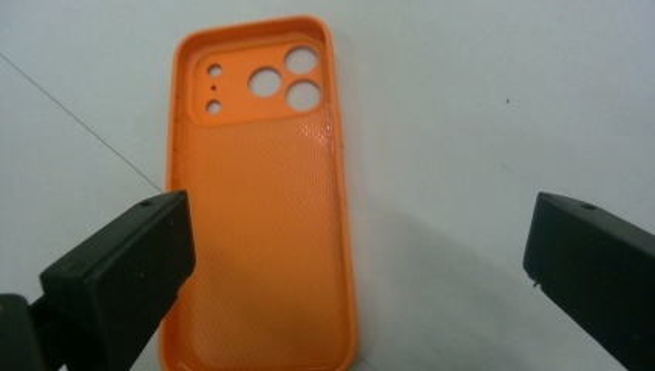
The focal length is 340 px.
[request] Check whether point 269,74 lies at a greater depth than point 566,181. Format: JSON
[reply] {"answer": true}
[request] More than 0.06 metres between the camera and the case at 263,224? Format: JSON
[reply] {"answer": true}
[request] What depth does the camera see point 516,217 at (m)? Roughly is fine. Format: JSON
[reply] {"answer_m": 0.13}
